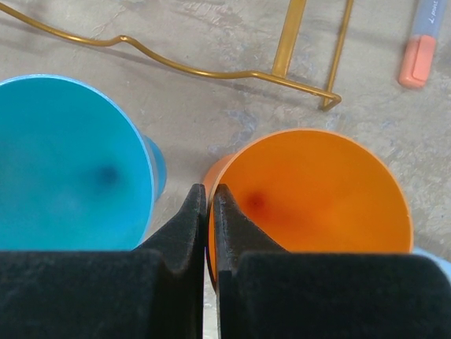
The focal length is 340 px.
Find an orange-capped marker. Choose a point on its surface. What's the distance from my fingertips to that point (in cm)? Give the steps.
Where the fingertips would meet: at (210, 190), depth ≈ 15.0 cm
Orange-capped marker: at (415, 70), depth ≈ 30.0 cm
Ahead = object depth - fingertip depth = 30.0 - 15.0 = 15.0 cm
Right of the fingertips ≈ 18.0 cm
Down from the fingertips ≈ -9.0 cm
Distance = √(ahead² + right² + down²) = √(15.0² + 18.0² + (-9.0)²) = 25.1 cm
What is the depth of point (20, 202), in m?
0.169
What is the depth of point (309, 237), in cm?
17.0
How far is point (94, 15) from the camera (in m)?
0.293
